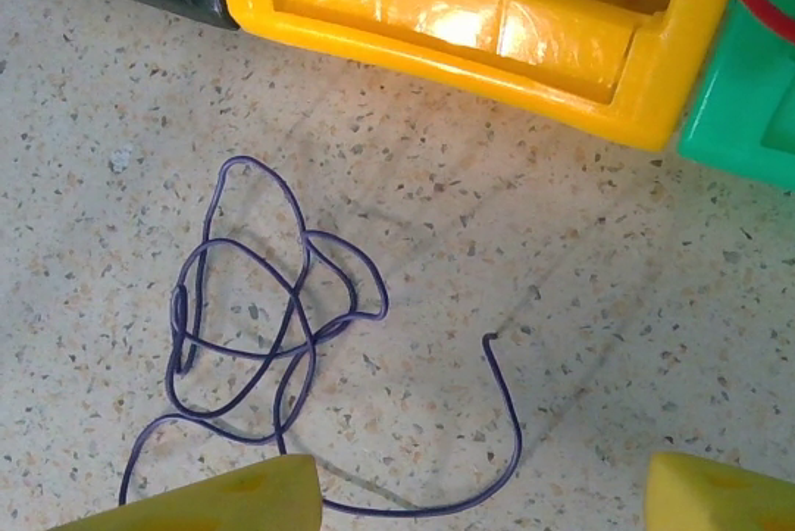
If the orange bin @ (468, 13) stays put, which way does the teal tray @ (791, 119) go to reach it, right or left?
left
In the picture, does the path from the teal tray @ (791, 119) to the orange bin @ (468, 13) go down or up?
up
